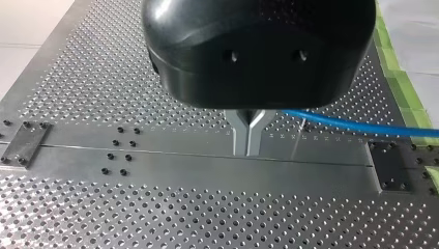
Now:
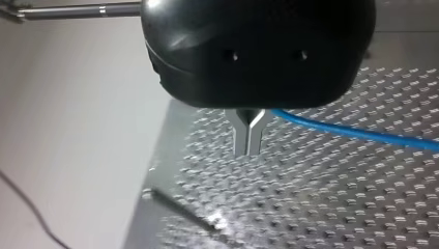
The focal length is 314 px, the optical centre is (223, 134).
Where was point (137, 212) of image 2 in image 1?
out of view
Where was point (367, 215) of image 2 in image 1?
out of view
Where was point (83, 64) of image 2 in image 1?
out of view
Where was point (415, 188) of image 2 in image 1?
out of view
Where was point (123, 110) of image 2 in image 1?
out of view
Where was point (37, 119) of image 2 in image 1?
out of view
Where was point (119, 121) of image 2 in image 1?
out of view
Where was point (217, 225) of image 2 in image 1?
out of view
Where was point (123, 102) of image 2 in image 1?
out of view
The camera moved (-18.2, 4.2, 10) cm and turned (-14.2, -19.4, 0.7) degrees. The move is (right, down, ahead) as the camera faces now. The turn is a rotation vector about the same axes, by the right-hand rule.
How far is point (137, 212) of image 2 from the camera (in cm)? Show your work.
Match in image 1: out of view, so can't triangulate
Depth by eye: about 43.2 cm
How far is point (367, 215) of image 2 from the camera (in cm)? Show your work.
Match in image 1: out of view, so can't triangulate
Depth by eye: about 35.2 cm
